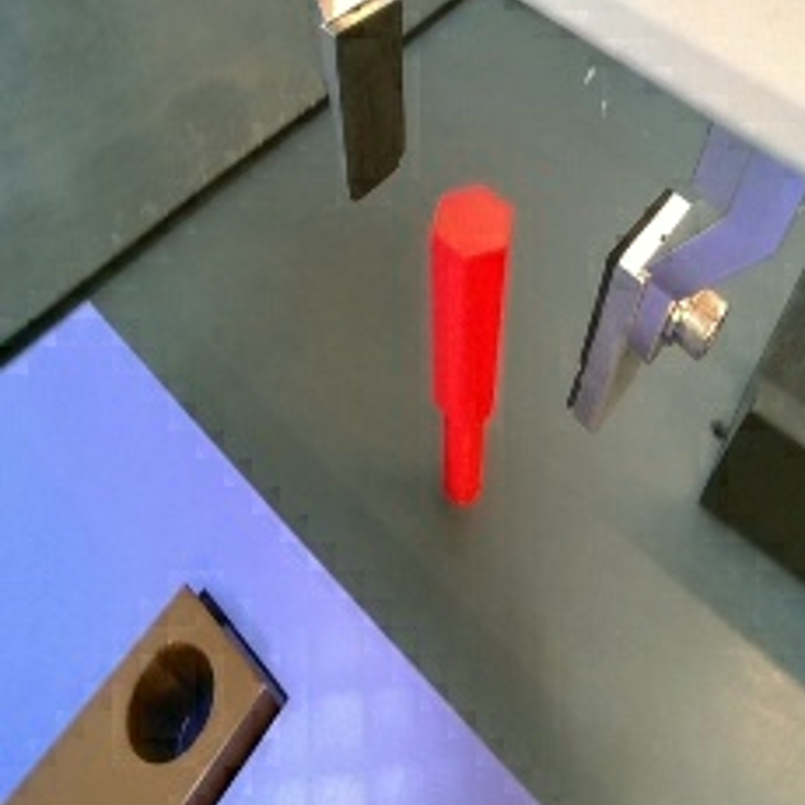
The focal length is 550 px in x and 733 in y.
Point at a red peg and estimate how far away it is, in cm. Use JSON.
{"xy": [470, 229], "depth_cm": 14.0}
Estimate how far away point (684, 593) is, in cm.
19.8
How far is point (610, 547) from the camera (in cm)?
20.6
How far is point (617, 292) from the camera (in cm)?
11.1
